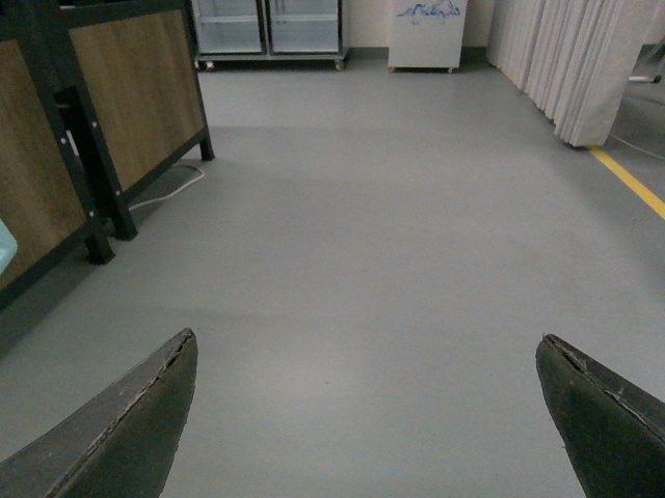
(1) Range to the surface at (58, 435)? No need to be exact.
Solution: roughly 7 centimetres
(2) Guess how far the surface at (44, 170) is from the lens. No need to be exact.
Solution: roughly 96 centimetres
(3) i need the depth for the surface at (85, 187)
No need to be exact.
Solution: roughly 108 centimetres
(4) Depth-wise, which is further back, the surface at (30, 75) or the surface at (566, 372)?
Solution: the surface at (30, 75)
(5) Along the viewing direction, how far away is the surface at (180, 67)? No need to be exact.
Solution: roughly 151 centimetres
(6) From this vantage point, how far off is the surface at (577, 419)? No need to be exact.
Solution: roughly 8 centimetres
